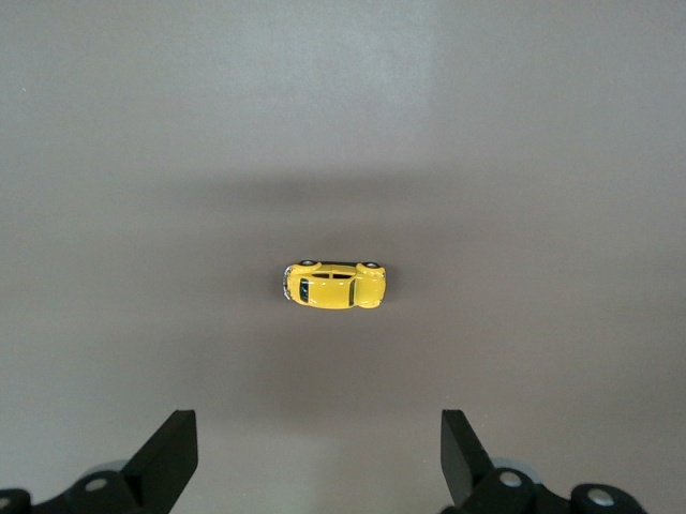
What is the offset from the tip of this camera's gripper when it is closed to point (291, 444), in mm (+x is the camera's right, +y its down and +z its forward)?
(-61, 173, 366)

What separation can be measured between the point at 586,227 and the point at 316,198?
0.295 meters

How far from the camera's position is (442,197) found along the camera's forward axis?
0.433 metres

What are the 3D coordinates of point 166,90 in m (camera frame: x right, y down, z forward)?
(-0.170, -0.162, 0.389)

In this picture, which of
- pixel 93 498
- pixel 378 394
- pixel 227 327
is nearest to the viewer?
pixel 93 498

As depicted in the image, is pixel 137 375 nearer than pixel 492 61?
No

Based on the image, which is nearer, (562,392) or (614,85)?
(614,85)

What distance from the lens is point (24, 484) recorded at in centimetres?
53.0

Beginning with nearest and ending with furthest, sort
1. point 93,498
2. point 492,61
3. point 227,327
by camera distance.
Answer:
point 93,498 < point 492,61 < point 227,327

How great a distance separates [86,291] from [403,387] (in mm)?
379

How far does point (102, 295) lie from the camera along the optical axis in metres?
0.454

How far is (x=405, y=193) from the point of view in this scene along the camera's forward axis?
431mm

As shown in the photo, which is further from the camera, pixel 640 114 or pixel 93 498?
pixel 640 114

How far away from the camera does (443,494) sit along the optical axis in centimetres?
56.7

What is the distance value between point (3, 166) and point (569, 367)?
660 mm

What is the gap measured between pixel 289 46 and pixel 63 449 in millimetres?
548

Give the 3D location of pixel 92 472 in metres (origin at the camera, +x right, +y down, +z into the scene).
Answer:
(-0.068, 0.056, 0.110)

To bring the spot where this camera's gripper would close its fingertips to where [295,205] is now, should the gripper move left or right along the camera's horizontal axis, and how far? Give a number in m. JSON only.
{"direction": "left", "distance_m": 0.042}

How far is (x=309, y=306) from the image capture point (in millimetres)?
470

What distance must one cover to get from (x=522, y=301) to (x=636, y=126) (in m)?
0.212

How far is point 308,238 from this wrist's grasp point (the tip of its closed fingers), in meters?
0.294

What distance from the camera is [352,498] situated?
1.850ft

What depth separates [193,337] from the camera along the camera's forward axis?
18.72 inches

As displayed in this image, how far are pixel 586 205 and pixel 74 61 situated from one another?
526 mm

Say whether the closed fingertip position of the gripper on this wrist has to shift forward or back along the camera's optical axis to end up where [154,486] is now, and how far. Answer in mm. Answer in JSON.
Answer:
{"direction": "back", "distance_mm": 45}

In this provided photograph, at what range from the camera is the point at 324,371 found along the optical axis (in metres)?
0.497

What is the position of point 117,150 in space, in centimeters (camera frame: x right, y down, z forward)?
(-22.5, -10.9, 40.5)
